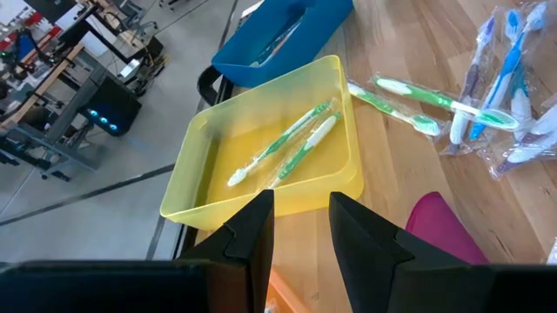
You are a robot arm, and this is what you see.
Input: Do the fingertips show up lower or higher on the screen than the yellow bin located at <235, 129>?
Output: Lower.
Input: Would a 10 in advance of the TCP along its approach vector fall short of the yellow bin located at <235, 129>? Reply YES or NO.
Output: YES.
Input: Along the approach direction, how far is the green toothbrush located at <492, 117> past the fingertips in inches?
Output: Around 5.9 in.
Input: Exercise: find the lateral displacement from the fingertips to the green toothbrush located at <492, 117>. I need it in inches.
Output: Right 7.0 in.
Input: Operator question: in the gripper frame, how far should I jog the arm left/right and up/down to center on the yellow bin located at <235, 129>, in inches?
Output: Left 3.4 in and down 2.3 in.
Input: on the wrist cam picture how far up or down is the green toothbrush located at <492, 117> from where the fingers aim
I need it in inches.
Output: Up 0.2 in.
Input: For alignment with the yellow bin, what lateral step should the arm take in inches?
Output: Left 3.4 in.
